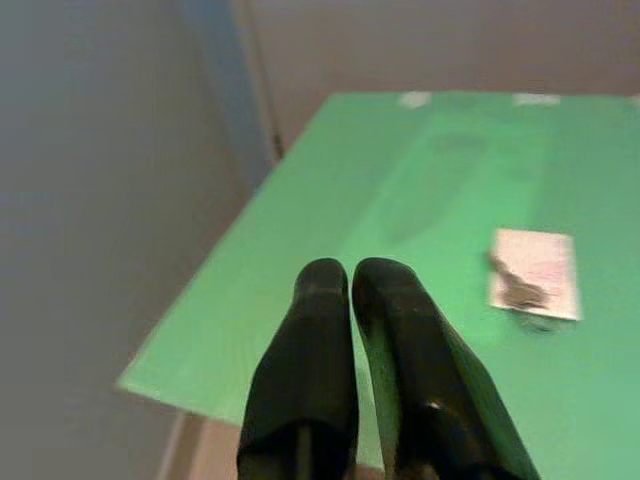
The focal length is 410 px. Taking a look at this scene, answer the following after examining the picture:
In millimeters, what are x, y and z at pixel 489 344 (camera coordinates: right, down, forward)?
(104, 65, 255)

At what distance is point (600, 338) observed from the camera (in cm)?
24.9

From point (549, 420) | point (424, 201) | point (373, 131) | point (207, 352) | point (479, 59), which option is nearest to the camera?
point (549, 420)

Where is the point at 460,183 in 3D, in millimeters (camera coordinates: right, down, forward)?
(128, -53, 380)

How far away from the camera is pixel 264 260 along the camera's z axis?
342 millimetres

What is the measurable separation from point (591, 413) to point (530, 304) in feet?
0.237

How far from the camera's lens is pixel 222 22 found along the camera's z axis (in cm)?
87.8

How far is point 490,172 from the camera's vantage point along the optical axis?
0.387 meters

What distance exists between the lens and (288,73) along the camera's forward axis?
93.6 cm

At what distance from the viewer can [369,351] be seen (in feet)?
0.264

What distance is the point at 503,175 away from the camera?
0.382 meters

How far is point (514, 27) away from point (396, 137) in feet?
1.912

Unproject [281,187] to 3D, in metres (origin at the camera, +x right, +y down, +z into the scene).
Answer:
(-0.042, -0.055, 0.422)

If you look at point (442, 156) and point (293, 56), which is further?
point (293, 56)

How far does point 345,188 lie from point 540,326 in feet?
0.698

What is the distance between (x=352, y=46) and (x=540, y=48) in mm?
396

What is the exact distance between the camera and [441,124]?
1.532 ft

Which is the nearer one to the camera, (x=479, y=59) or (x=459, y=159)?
(x=459, y=159)

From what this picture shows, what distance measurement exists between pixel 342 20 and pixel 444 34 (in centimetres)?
21.6

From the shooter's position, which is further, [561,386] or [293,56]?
[293,56]

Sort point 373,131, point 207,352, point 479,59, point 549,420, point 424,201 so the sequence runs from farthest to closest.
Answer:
point 479,59 > point 373,131 > point 424,201 > point 207,352 > point 549,420

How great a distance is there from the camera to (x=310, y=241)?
13.88 inches

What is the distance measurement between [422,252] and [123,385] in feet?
0.760
